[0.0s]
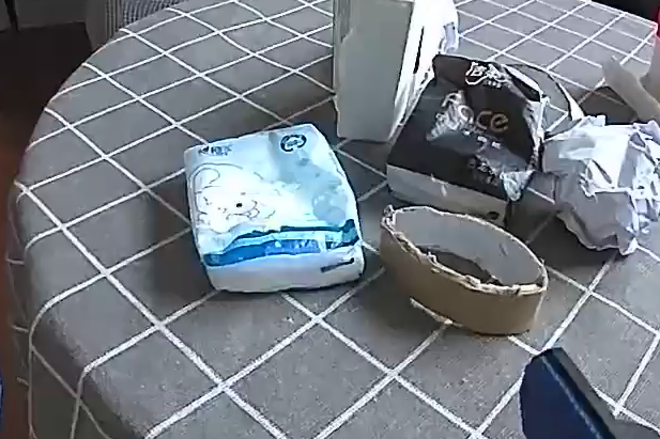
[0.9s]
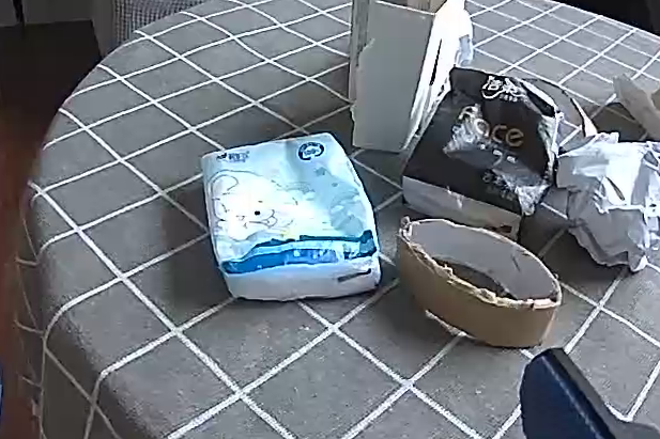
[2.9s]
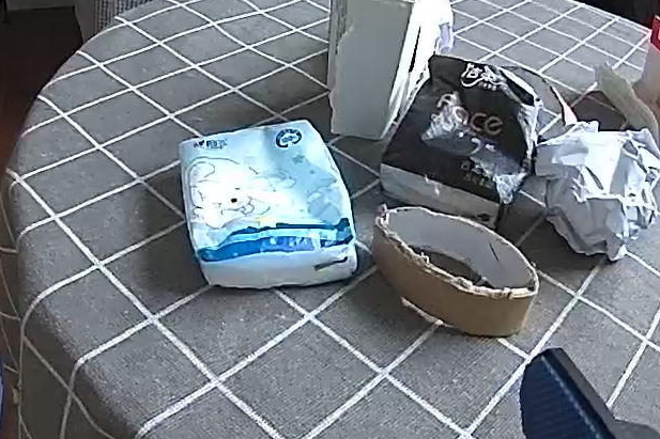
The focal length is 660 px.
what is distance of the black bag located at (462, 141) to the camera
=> It's about 25.5 centimetres away.
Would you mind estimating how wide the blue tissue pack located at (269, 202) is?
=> I'd say 5.9 centimetres.
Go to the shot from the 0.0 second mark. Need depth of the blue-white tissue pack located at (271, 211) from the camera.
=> 23.0 centimetres from the camera.
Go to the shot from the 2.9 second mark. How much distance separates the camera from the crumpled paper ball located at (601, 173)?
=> The crumpled paper ball located at (601, 173) sits about 22.7 centimetres away.
